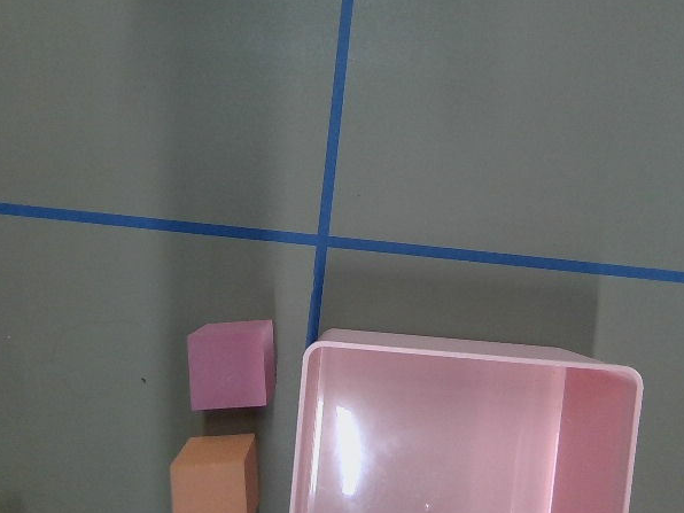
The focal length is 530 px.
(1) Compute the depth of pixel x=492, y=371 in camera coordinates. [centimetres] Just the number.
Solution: 48.5
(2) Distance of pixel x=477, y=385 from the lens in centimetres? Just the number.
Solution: 48.5
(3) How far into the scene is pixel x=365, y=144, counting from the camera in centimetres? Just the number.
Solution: 47.3
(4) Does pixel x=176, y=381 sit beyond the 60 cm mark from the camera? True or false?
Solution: False
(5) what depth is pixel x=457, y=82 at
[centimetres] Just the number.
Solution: 47.1
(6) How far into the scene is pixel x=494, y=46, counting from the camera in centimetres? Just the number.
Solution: 47.0
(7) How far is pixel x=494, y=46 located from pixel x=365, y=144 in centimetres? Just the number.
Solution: 14.4
